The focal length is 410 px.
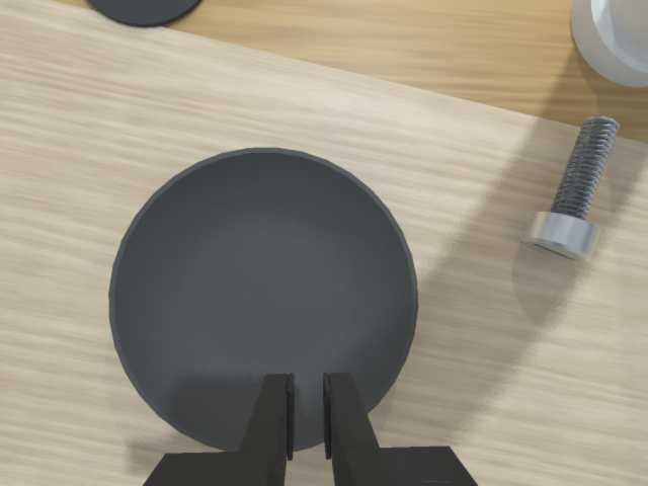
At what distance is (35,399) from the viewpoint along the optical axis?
9.66 inches

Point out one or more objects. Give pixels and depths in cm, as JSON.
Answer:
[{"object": "bowl", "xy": [260, 292], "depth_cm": 25.1}, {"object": "bolt", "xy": [574, 197], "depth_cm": 24.0}]

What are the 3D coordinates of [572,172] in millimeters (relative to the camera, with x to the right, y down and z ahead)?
(149, -42, 246)

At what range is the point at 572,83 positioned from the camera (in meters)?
0.271

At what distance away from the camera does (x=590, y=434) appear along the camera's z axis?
10.48 inches

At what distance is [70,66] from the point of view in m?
0.250

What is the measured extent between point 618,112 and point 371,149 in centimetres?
16.8

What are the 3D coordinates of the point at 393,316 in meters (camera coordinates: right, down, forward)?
(0.040, 0.043, 0.238)

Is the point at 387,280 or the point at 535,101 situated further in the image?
the point at 535,101

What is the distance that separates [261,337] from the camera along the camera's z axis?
0.250 meters

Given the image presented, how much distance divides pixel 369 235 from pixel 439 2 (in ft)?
0.530

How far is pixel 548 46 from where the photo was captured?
27.1 cm

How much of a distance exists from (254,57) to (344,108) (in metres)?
0.065

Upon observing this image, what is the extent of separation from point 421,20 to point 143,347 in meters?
0.263

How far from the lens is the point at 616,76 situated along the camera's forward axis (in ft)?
0.877

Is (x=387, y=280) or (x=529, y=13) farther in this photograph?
(x=529, y=13)

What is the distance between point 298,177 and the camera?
238 mm
